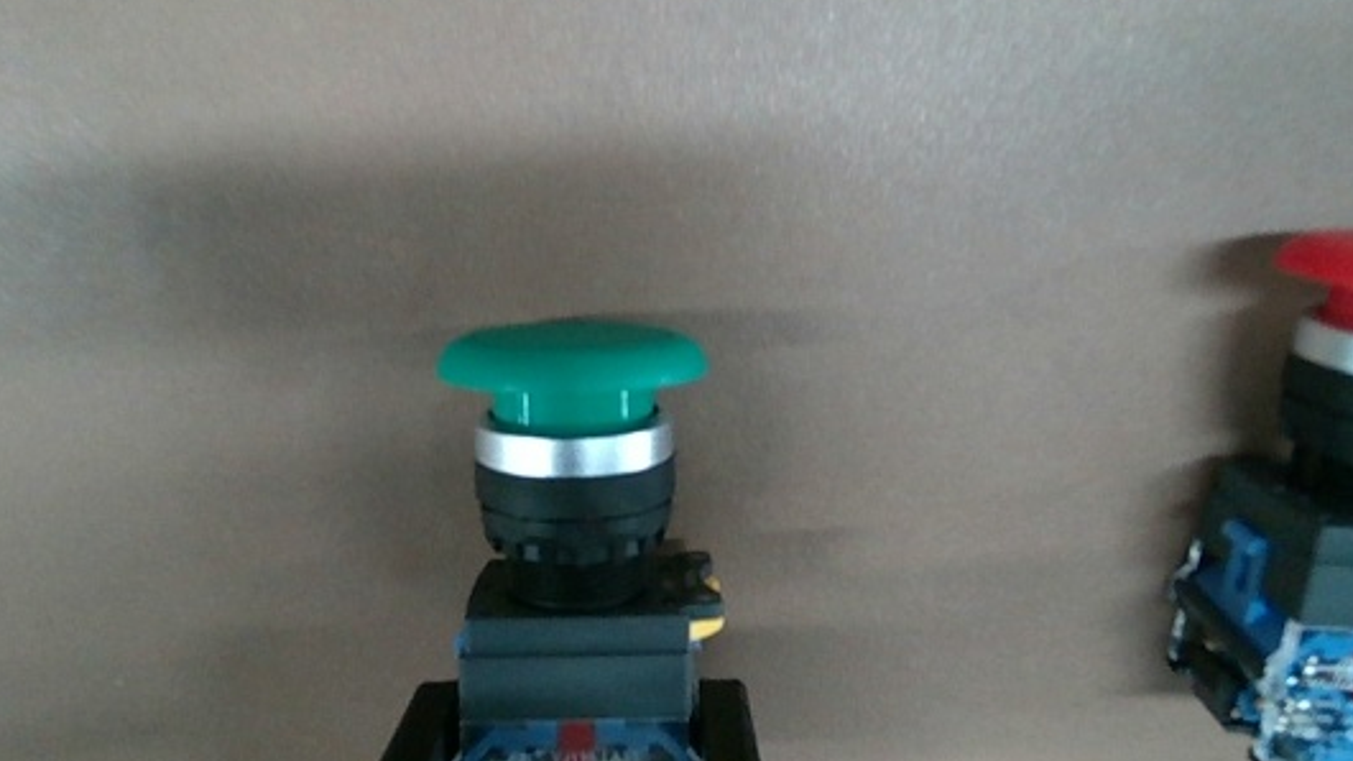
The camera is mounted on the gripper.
Query: How long is the small green-capped push button, in cm?
Result: Around 3.7cm, longest side.
